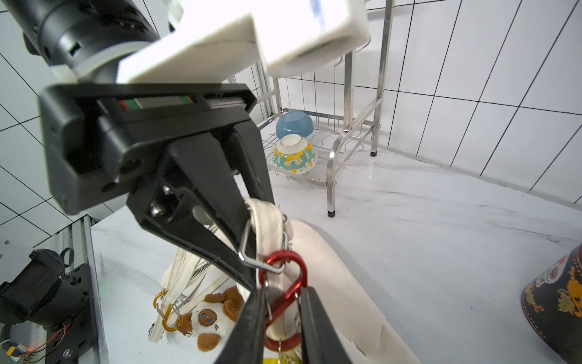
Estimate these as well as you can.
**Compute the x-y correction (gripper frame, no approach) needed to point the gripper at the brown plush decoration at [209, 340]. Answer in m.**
left by 0.110 metres, down by 0.242 metres

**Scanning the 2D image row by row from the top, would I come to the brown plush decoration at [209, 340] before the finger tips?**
no

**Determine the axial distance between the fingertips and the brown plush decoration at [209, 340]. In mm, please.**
108 millimetres

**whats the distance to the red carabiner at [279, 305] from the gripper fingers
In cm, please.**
0.6 centimetres

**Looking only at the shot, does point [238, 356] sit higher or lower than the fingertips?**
lower

